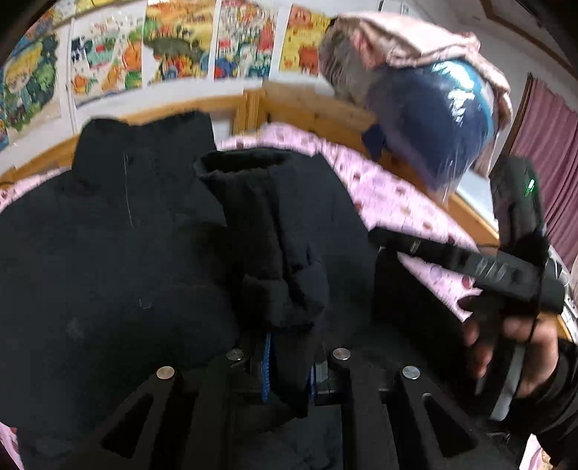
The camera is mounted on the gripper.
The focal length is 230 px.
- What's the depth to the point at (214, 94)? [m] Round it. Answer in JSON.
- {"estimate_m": 0.76}
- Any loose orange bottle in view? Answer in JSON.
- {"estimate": false}
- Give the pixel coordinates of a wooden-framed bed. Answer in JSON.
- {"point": [310, 109]}
